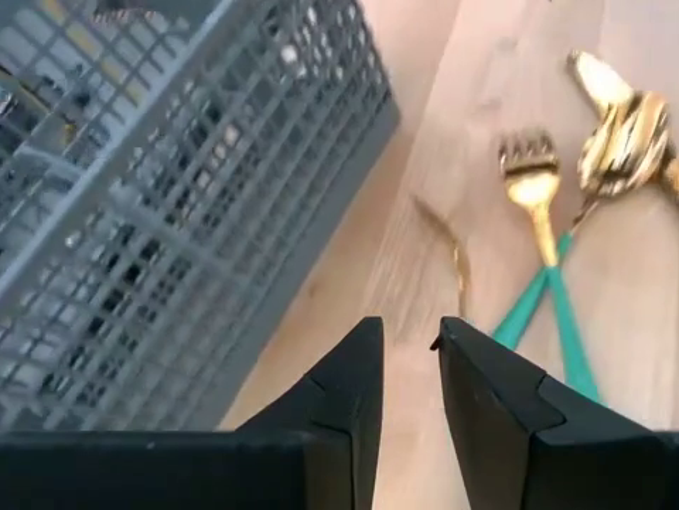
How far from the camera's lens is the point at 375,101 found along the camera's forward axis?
0.917ft

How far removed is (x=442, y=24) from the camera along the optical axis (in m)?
0.314

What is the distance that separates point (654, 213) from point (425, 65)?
0.566 ft

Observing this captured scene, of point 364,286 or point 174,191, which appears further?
point 364,286

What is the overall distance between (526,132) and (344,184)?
10.7 cm

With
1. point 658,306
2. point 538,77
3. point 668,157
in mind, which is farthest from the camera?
point 538,77

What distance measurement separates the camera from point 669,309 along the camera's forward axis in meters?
0.179

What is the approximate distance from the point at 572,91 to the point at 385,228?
13.0 centimetres

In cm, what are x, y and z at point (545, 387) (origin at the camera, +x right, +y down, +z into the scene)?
(3.1, 2.0, 6.6)

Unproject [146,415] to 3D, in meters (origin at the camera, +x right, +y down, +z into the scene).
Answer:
(-0.091, 0.076, 0.224)

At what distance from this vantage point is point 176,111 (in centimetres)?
18.3

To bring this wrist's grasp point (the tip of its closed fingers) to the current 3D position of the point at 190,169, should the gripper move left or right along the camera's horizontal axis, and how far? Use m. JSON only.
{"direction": "left", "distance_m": 0.080}

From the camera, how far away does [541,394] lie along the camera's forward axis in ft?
0.208

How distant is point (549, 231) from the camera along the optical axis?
21.2 cm

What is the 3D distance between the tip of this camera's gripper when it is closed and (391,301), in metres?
0.126

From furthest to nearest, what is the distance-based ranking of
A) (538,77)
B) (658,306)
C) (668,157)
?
(538,77)
(668,157)
(658,306)

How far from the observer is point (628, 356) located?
0.178 m

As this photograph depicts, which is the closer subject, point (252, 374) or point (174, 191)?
point (174, 191)

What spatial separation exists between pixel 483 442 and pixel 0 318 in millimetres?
152

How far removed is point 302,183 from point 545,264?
0.432ft

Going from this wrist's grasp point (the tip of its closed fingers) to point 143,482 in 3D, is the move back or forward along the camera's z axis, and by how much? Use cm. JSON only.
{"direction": "back", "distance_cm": 7.1}

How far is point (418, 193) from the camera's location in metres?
0.258

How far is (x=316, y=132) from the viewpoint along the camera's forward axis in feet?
0.819

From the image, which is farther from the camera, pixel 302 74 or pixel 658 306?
pixel 302 74

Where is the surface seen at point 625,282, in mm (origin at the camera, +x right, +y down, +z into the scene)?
(126, 12, 191)

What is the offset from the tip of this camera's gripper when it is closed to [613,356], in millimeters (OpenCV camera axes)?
(95, 22, 72)

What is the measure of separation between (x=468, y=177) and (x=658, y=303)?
0.111 meters
